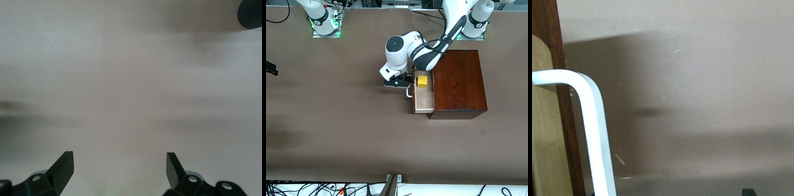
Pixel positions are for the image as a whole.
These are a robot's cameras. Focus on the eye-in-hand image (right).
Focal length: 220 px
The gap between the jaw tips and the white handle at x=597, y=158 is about three inches.
